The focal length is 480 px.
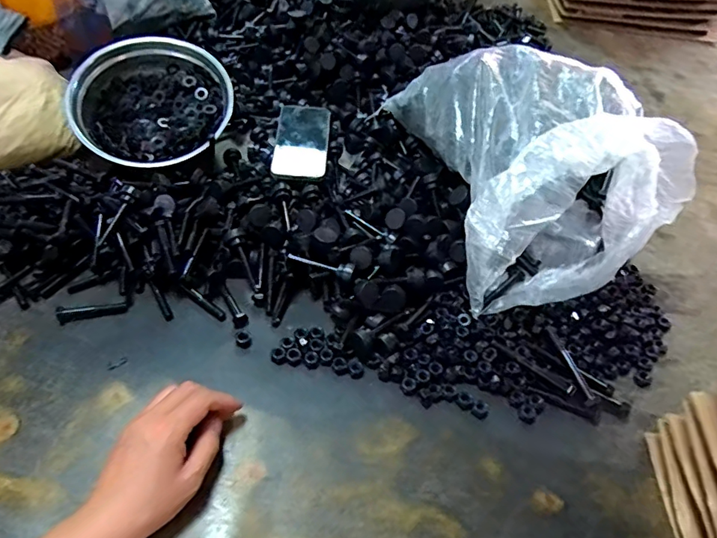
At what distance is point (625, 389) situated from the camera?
21.40 inches

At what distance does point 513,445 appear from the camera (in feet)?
1.612

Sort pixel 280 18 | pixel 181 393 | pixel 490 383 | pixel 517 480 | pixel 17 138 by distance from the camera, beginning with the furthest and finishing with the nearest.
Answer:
pixel 280 18, pixel 17 138, pixel 490 383, pixel 517 480, pixel 181 393

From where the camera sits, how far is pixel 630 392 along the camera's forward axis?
0.543 m

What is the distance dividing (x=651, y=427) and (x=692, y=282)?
252mm

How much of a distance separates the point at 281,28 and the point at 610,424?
80.0 centimetres

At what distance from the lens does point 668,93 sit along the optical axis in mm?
981

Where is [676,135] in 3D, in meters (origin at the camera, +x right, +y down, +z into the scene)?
(0.315, -0.133, 0.513)

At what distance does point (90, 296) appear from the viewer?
0.524 m

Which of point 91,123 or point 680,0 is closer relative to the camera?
point 91,123

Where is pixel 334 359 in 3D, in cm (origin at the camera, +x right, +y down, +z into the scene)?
(-2.7, 9.6, 51.3)

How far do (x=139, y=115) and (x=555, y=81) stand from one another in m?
0.546

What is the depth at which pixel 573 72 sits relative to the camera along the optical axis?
22.98 inches

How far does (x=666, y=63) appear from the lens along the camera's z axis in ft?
3.497

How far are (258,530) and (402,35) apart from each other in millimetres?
797

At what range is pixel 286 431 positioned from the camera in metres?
0.466

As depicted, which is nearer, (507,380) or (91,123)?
(507,380)

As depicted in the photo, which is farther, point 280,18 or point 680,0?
point 680,0

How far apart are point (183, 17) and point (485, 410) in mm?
843

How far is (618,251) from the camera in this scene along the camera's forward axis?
54.4 centimetres

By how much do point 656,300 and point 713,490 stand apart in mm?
269

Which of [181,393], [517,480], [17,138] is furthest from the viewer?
[17,138]

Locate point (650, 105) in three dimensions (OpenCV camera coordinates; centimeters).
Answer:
(53.5, -30.2, 94.5)
